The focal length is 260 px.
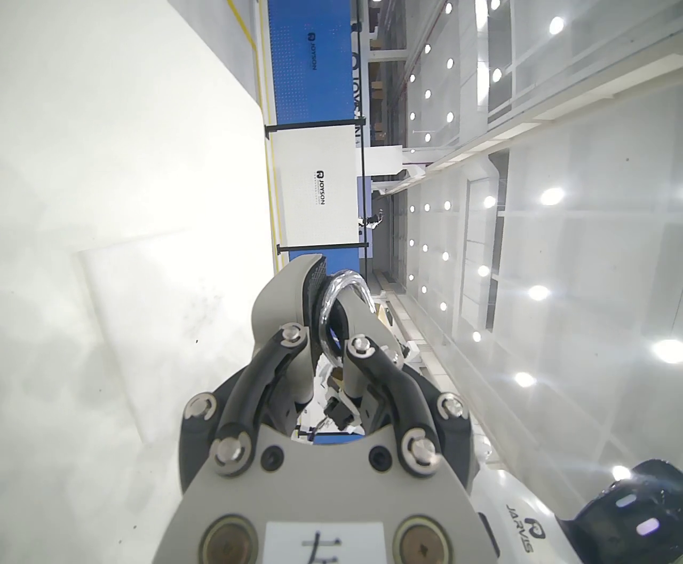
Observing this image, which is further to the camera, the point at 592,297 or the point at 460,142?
the point at 460,142

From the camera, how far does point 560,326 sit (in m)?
5.925

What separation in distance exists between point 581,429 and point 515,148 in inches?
301.29

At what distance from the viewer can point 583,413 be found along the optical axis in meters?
5.207

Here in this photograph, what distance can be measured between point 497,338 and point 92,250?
356.25 inches

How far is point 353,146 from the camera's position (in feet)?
9.891

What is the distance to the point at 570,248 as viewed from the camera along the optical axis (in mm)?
5845

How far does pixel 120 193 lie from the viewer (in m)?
0.219

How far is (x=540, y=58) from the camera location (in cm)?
589.3

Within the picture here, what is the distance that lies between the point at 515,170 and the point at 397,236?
474.4cm

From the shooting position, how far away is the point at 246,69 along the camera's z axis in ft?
7.793

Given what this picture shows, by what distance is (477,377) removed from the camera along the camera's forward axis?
25.876ft

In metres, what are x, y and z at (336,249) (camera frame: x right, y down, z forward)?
(0.060, -0.439, 3.426)

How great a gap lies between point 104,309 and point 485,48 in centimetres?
1118.0

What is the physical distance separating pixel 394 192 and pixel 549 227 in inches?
235.27

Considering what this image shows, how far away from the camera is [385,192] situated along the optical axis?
1087.7 cm

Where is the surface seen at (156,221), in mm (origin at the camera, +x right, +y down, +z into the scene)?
(-188, -65, 266)

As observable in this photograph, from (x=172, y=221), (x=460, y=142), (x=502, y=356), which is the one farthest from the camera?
(x=460, y=142)

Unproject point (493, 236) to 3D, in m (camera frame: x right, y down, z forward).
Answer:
(5.137, -1.447, 7.969)

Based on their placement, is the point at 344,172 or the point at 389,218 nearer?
the point at 344,172

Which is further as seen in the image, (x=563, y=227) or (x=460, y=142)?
(x=460, y=142)

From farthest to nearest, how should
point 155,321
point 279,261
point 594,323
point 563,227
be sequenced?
point 563,227, point 594,323, point 279,261, point 155,321

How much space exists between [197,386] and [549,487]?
899.7cm
